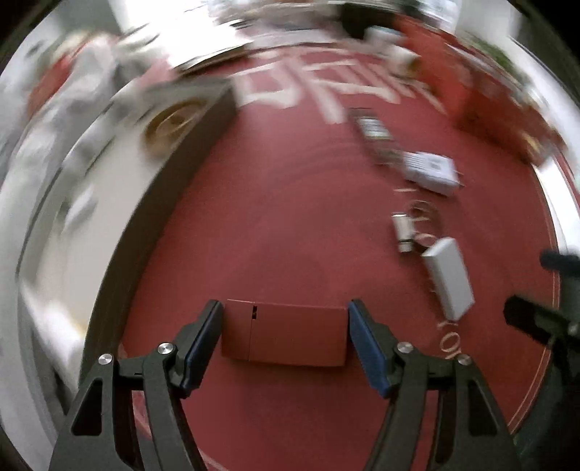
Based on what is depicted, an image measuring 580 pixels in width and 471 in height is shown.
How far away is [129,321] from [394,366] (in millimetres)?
162

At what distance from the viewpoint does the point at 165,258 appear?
140 mm

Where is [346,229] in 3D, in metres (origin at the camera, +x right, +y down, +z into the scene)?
(0.039, -0.012, 0.139)

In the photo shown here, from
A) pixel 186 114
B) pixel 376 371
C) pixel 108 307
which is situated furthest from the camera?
pixel 186 114

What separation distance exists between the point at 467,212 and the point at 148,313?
10.13 inches

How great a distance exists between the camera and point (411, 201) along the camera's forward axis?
14.4 cm

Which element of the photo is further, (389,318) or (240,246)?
(240,246)

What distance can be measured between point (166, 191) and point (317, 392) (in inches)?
6.33

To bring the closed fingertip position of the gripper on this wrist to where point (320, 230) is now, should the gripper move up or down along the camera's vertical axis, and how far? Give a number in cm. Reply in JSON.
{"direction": "up", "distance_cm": 4.5}

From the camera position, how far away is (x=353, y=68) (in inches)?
8.61

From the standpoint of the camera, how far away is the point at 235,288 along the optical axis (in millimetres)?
130

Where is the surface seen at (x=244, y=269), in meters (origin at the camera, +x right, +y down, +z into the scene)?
(-0.024, 0.013, 0.134)

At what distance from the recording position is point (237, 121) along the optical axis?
182 mm

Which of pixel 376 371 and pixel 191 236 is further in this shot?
pixel 191 236

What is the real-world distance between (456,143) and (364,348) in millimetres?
231

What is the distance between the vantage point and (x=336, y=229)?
13.9 cm

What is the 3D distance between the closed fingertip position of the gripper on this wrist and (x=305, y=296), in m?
0.015

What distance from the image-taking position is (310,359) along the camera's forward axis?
0.341 ft

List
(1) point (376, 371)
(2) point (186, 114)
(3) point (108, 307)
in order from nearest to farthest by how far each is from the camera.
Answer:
1. (1) point (376, 371)
2. (3) point (108, 307)
3. (2) point (186, 114)

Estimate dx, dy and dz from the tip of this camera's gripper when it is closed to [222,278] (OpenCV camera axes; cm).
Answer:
(-3.8, -1.6, 0.2)

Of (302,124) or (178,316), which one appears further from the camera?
(302,124)

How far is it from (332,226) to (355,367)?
3.48 inches

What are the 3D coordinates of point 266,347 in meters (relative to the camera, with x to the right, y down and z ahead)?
(-0.009, 0.052, 0.107)

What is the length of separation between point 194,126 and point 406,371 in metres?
0.187

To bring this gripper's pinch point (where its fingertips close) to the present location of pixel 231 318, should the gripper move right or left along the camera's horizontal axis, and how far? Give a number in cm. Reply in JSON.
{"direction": "left", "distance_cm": 2.8}

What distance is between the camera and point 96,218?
0.155 meters

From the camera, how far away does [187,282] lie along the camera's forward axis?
133 millimetres
